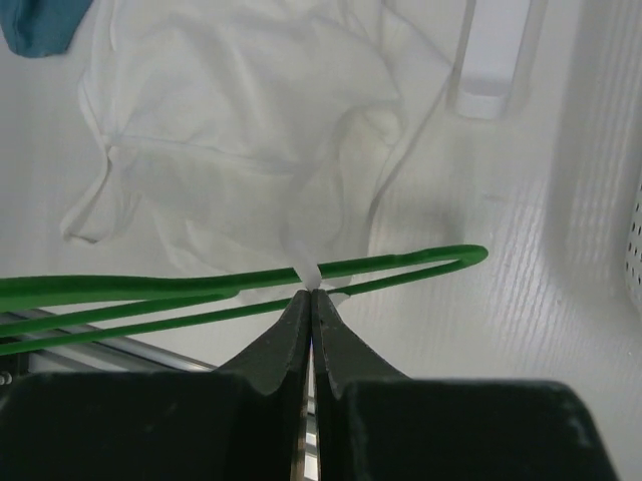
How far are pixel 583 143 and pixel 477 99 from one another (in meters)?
0.071

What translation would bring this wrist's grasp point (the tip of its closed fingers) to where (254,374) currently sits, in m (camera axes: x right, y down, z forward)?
(-0.009, 0.005, -0.075)

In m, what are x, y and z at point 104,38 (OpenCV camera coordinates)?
(-0.177, -0.168, 0.318)

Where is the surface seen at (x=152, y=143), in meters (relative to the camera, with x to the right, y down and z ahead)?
(-0.136, -0.081, 0.316)

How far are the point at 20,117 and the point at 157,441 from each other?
0.435m

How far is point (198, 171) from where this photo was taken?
30.7cm

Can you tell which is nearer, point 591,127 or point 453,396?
point 453,396

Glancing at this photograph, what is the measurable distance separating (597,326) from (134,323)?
35.1cm

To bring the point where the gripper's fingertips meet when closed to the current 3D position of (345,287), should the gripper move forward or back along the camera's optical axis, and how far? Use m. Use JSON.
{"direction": "forward", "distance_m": 0.125}

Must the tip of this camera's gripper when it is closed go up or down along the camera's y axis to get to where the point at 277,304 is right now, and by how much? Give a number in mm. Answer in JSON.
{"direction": "down", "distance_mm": 24}

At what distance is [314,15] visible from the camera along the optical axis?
10.54 inches

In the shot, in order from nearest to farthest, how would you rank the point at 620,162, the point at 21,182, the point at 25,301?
the point at 25,301 → the point at 620,162 → the point at 21,182

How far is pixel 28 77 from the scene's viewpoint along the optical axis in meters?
0.346

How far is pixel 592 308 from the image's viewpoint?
241 mm

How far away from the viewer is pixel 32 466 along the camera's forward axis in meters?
0.029

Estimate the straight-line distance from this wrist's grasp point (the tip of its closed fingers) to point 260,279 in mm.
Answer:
23

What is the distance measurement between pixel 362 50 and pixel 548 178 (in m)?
0.145

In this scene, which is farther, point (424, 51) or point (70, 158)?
point (70, 158)

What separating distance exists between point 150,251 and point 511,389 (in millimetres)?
336

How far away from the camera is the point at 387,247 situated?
272 mm

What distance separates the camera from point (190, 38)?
296 millimetres

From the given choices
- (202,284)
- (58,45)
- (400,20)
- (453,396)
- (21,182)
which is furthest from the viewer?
(21,182)

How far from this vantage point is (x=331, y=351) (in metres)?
0.089

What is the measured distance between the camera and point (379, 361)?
0.275ft

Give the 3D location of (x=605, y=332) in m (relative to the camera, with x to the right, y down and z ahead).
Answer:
(0.176, 0.055, 0.240)

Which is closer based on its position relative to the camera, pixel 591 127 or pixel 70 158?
pixel 591 127

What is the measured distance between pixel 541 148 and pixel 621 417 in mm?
175
